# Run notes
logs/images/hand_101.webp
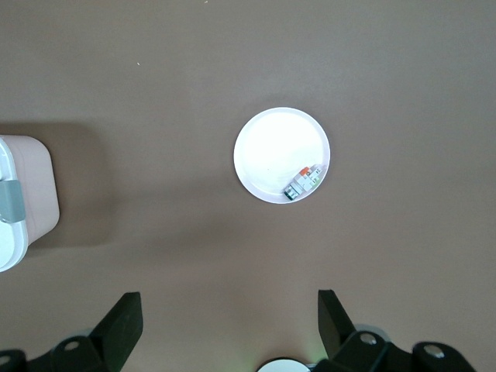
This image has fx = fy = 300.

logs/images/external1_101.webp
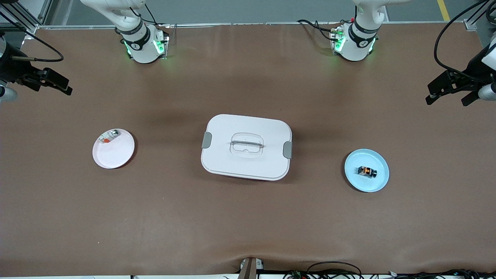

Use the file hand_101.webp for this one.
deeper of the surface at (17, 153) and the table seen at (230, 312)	the table seen at (230, 312)
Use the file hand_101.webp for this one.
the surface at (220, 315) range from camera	65.9 cm
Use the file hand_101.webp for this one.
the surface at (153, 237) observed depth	62.5 cm
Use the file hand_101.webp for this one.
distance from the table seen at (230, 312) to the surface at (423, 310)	42.6 cm
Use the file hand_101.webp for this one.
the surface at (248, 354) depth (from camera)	67.7 cm
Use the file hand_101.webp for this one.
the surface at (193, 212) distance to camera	61.4 cm
